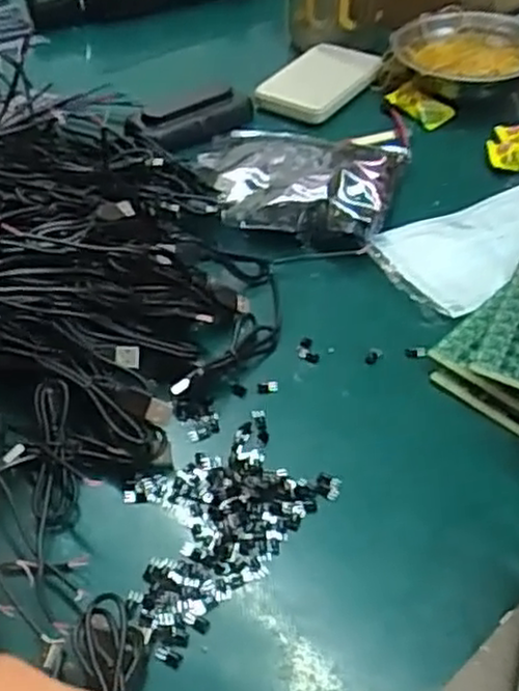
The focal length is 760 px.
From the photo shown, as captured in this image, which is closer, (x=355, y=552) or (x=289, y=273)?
(x=355, y=552)

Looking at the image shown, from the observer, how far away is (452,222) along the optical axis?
0.55 meters

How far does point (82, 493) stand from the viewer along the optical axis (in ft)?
1.26

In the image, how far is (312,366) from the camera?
45.8cm

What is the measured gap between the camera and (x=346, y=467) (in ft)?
1.32

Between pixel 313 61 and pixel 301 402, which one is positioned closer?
pixel 301 402

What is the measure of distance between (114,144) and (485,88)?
0.973 ft

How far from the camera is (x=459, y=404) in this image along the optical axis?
44.1 cm

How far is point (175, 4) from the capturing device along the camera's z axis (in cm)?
81.8

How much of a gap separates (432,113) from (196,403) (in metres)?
0.36

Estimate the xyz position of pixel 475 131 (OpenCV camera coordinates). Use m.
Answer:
(0.169, -0.167, 0.628)

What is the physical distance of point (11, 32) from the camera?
31.17 inches

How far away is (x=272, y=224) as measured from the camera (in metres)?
0.53

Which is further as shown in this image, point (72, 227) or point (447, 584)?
point (72, 227)

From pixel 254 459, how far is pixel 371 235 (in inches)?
7.49

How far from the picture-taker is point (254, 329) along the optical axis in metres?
0.47

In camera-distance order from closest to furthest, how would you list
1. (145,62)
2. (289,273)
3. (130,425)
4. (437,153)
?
(130,425), (289,273), (437,153), (145,62)

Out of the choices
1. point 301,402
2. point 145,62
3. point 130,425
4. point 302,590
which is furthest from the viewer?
point 145,62

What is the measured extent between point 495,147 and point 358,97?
137 millimetres

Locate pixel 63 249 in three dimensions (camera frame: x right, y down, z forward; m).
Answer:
(-0.112, -0.055, 0.438)

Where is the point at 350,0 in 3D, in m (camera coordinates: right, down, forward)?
(0.077, -0.295, 0.690)

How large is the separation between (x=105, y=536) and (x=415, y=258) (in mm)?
279

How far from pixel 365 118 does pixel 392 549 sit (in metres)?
0.41
